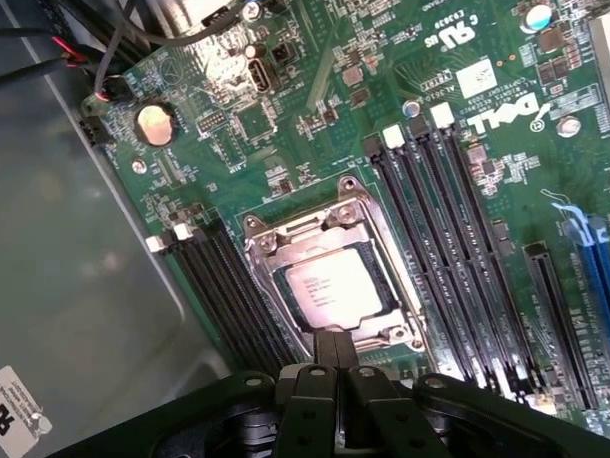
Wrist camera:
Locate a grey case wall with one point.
[60, 268]
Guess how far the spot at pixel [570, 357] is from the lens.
19.0 cm
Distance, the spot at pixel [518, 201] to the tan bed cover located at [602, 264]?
I'd need a view that shows the tan bed cover, and this one doesn't.
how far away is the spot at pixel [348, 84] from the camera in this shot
17.2 cm
